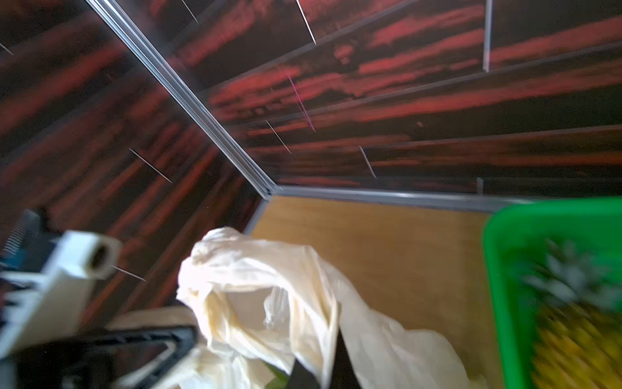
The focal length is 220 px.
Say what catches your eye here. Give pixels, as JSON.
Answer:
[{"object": "green mesh basket", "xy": [498, 269]}]

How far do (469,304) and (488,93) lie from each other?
31.0 cm

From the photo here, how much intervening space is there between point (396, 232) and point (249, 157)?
21.54 inches

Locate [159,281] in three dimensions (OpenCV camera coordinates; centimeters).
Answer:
(-44.8, 24.0, 62.7)

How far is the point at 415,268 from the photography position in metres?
0.43

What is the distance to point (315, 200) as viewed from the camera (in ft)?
2.27

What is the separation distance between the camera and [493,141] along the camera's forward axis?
36.5cm

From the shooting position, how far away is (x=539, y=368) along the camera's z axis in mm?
243

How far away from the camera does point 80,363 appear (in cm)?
14.0

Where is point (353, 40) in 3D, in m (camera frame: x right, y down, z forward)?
(0.058, -0.217, 0.332)

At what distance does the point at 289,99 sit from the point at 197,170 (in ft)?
1.32

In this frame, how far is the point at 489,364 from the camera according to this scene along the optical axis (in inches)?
12.25

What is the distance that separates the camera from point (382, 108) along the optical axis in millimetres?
401

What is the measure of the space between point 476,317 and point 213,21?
667mm

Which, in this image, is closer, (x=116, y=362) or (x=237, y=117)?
(x=116, y=362)

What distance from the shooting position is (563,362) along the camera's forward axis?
224 millimetres

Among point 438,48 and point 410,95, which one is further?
point 410,95

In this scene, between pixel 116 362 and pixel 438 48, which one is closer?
pixel 116 362
